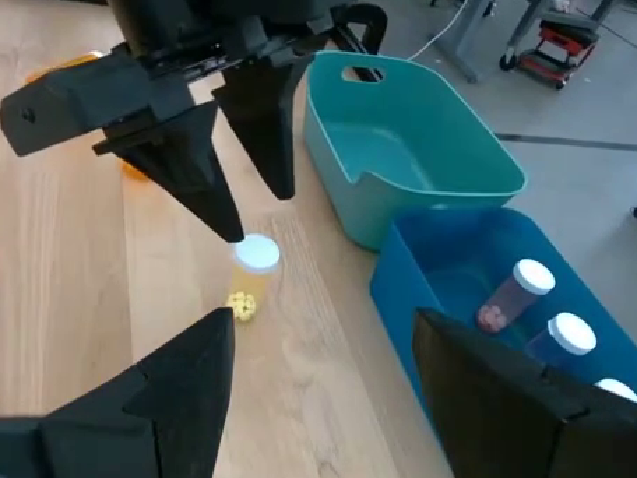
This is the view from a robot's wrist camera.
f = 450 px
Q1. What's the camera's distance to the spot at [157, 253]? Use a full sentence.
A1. The spot at [157, 253] lies at roughly 12.4 in from the camera.

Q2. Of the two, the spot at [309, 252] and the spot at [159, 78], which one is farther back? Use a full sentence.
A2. Between the spot at [309, 252] and the spot at [159, 78], the more distant from the lens is the spot at [309, 252].

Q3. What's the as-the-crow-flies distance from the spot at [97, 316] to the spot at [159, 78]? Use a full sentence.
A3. The spot at [97, 316] and the spot at [159, 78] sit about 6.6 in from each other.

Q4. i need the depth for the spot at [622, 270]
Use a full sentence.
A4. The depth at the spot at [622, 270] is 79.6 in.

